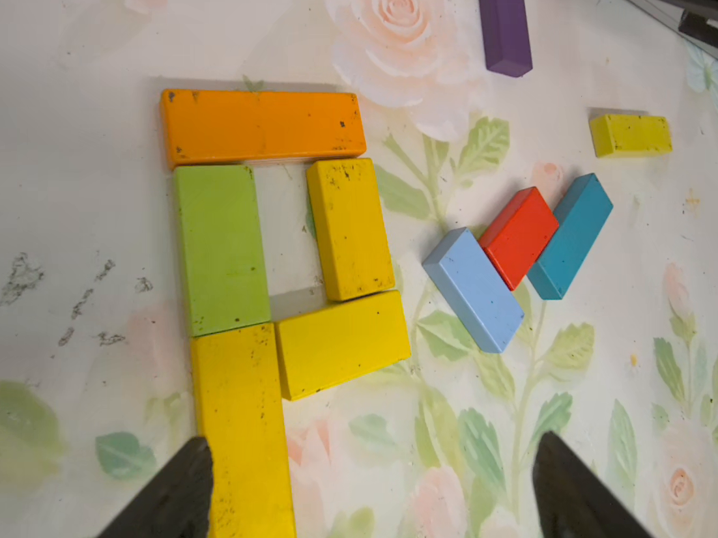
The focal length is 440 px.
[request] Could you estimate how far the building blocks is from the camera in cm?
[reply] 18.7 cm
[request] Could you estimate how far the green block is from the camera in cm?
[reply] 16.9 cm
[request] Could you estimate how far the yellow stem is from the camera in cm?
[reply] 16.0 cm
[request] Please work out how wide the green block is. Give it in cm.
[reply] 3.0 cm
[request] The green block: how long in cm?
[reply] 6.1 cm
